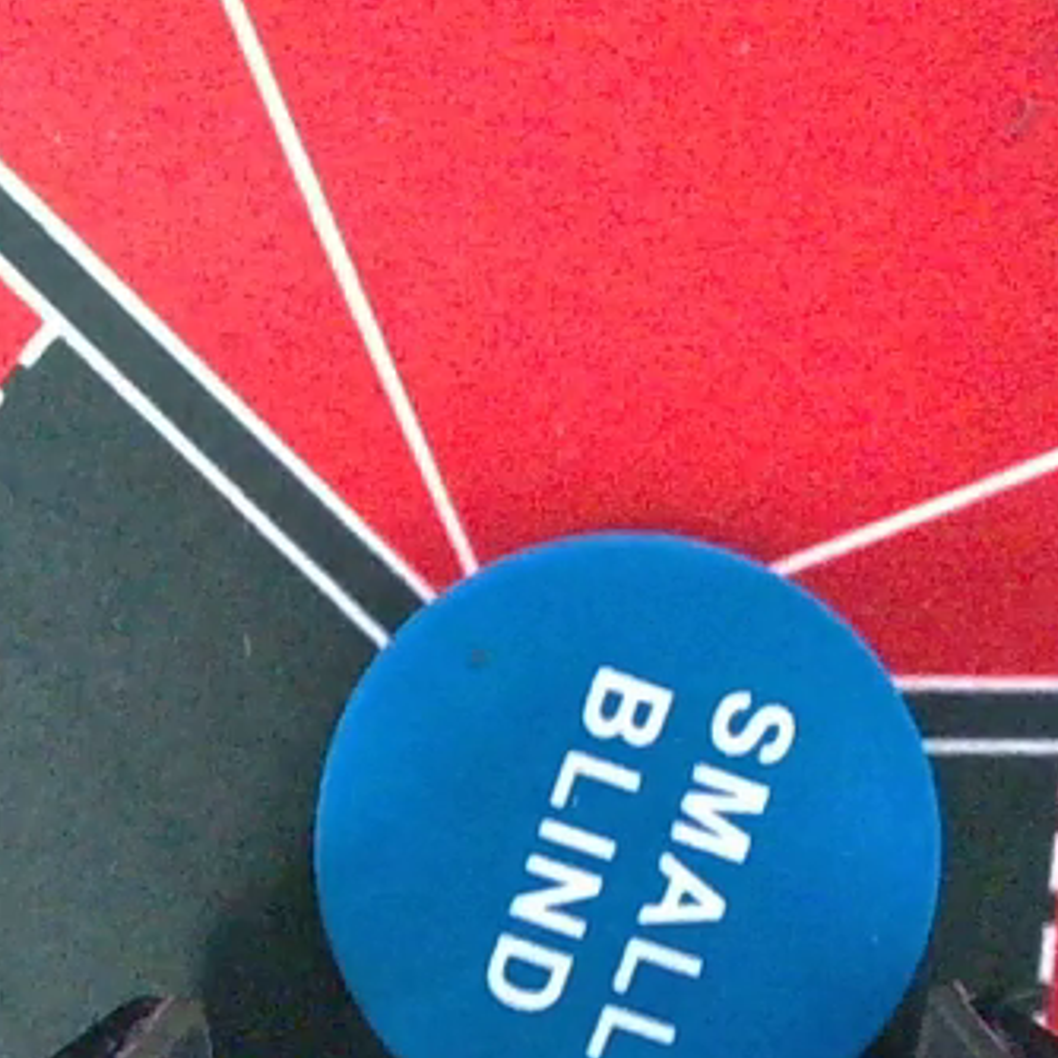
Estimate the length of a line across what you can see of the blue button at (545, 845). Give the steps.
Real size ≈ 4.7 cm
Endpoints: (318, 845), (939, 845)
Size in pixels = 939 - 318 = 621 px
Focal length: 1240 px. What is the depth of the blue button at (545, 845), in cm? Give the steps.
Distance = focal length · real size / size in pixels = 1240 · 4.7 / 621 = 9.4 cm
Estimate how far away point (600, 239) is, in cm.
9.5
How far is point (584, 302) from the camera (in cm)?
9.5
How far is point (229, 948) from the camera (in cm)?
10.0
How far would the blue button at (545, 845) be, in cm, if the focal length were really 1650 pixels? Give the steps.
Distance = focal length · real size / size in pixels = 1650 · 4.7 / 621 = 12.5 cm
